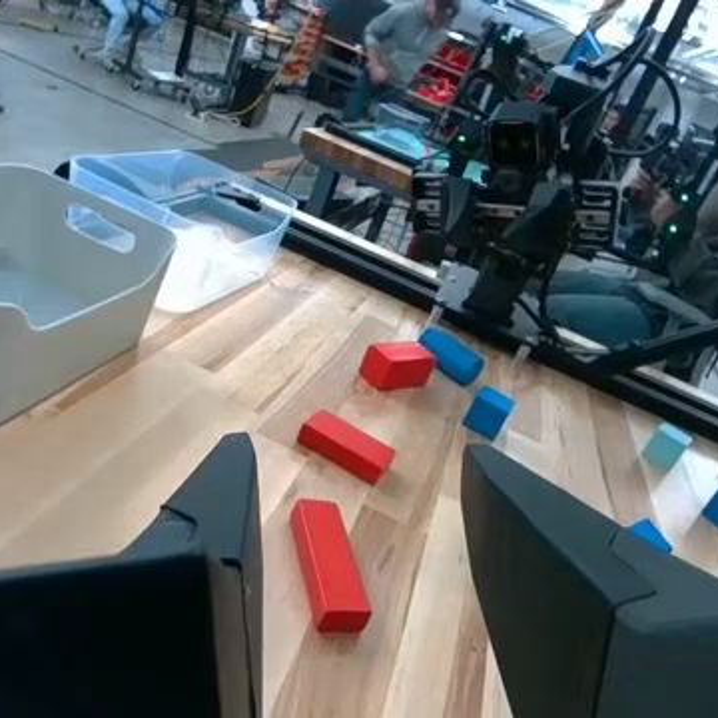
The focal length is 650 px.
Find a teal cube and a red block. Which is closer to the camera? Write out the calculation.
Teal cube: pixel (669, 445), depth ≈ 60.6 cm
Red block: pixel (328, 559), depth ≈ 32.2 cm
Compare the depths: 32.2 < 60.6
Closer to the camera: red block
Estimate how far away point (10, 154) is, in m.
3.252
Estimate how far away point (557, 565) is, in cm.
6.9
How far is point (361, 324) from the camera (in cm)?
64.8
